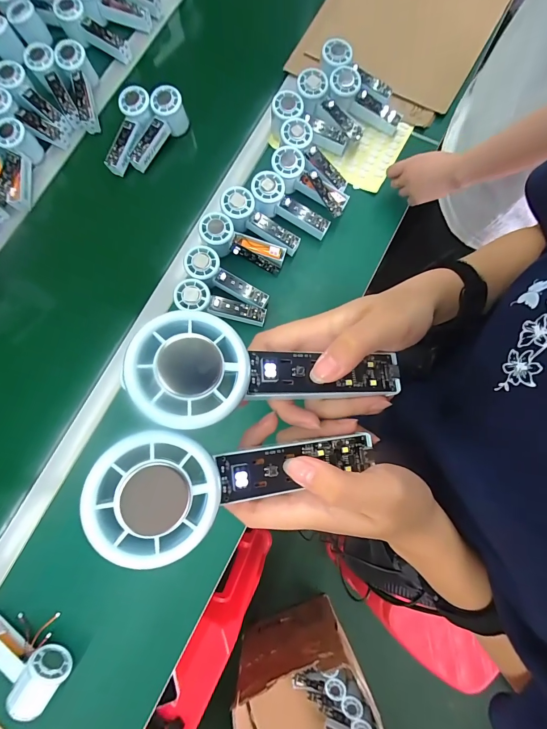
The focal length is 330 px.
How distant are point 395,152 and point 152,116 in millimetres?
462

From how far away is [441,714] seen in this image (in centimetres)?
137.8

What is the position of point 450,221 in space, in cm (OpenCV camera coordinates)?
(33.2, -26.8, 61.3)

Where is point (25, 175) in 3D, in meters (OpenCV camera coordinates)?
(-0.460, -0.352, 0.607)

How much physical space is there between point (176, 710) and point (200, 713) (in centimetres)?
4.6

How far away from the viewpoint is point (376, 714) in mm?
844

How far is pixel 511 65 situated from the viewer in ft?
1.66

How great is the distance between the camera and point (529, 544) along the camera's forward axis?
6.58 inches

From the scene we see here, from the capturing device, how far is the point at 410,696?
4.675 ft

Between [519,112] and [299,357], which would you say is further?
[519,112]

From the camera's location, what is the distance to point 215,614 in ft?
2.26

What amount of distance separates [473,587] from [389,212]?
634mm

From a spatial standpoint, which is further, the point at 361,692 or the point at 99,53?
the point at 361,692

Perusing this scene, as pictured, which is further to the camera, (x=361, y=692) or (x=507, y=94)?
(x=361, y=692)

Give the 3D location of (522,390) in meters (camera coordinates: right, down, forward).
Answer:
(0.149, 0.015, 0.195)

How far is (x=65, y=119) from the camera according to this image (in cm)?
62.1

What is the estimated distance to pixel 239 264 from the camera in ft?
1.87

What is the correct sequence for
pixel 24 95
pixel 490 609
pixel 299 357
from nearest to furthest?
pixel 299 357, pixel 490 609, pixel 24 95

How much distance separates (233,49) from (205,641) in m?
1.70

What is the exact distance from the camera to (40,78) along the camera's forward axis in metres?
0.62

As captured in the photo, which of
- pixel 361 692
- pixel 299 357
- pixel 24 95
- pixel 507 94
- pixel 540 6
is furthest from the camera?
pixel 361 692

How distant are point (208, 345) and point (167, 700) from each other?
0.83m

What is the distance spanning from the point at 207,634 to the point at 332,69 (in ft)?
3.69
